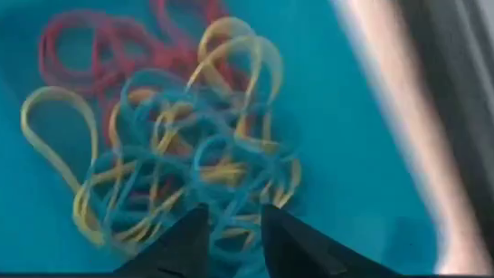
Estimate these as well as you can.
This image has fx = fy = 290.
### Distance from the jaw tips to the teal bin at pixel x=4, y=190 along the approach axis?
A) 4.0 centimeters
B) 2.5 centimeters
B

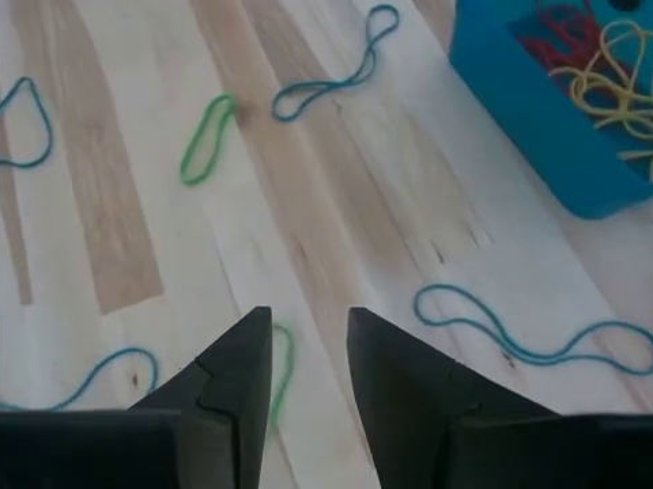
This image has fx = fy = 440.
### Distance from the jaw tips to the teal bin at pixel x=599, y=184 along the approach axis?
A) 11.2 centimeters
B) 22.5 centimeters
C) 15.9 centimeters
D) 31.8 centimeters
C

